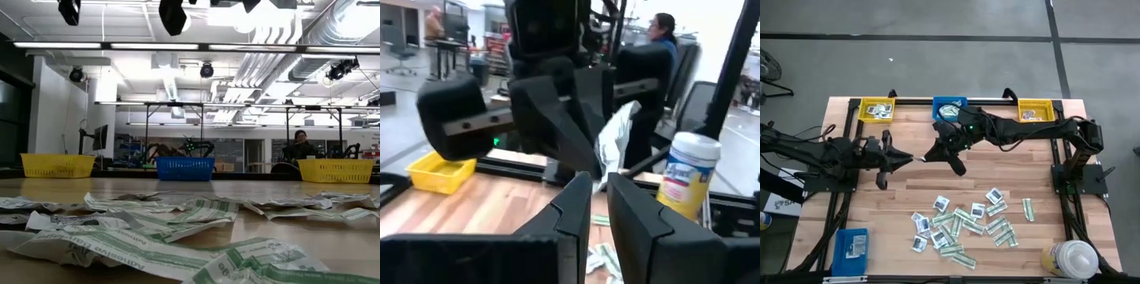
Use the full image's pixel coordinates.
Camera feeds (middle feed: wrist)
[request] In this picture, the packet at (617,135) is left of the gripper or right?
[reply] right
